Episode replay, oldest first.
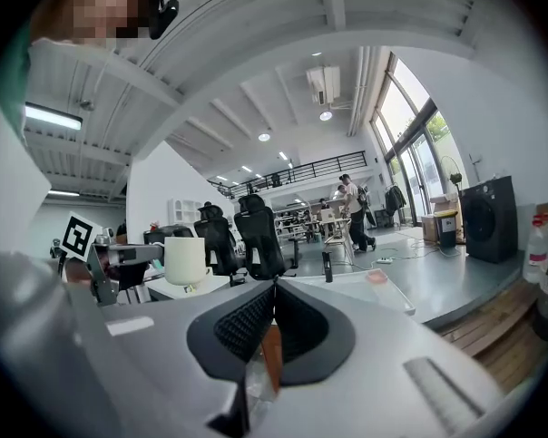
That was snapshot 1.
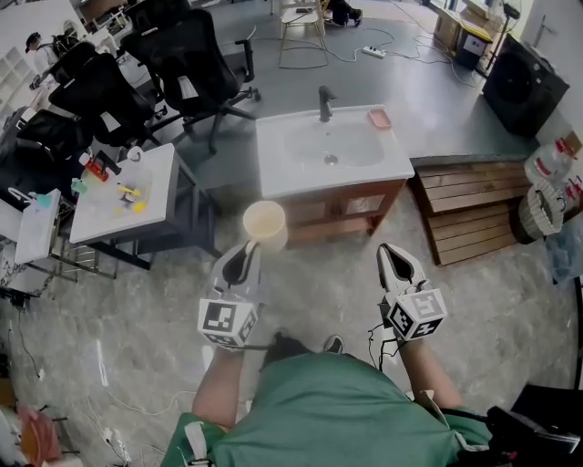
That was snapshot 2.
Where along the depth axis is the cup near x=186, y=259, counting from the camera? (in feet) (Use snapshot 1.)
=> 0.8 feet.
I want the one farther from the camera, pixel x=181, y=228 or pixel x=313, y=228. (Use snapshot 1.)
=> Pixel x=313, y=228.
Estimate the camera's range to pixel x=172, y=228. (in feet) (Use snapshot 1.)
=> 6.3 feet.
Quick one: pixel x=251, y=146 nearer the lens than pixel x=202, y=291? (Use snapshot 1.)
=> No.
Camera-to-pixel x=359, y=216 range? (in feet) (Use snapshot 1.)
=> 7.7 feet.
